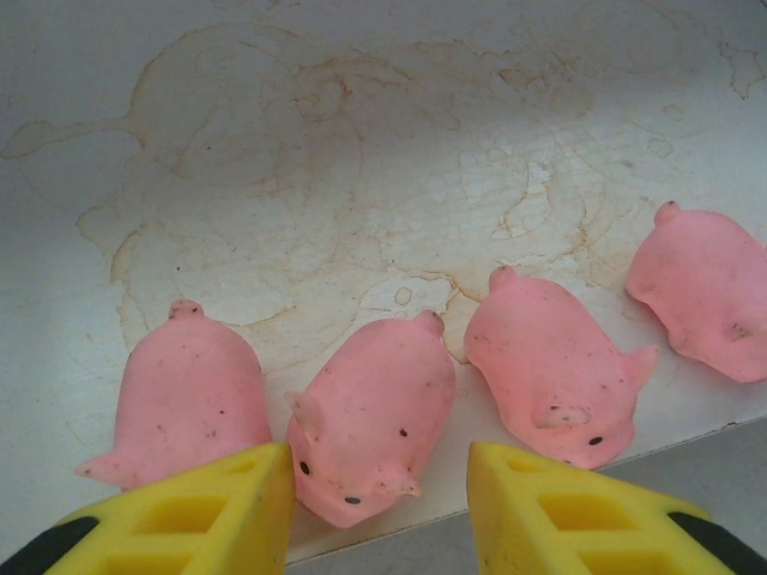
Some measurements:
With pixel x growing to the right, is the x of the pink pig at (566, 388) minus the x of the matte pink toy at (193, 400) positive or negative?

positive

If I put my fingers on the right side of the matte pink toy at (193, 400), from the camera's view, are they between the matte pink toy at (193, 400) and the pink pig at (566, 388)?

yes

